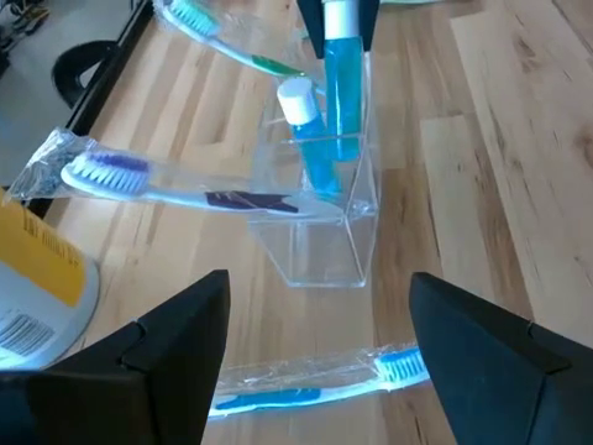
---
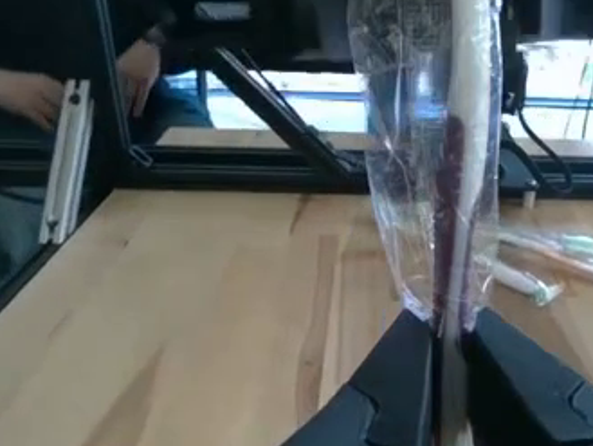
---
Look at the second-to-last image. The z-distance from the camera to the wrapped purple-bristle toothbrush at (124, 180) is 0.17 m.
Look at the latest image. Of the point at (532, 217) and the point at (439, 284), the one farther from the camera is the point at (532, 217).
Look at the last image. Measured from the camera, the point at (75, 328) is 0.41 m away.
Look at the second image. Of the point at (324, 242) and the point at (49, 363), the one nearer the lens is the point at (49, 363).
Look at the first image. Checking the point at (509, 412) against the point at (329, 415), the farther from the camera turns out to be the point at (329, 415).
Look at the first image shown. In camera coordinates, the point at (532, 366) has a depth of 0.06 m.
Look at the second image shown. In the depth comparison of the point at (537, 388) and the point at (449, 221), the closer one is the point at (537, 388).
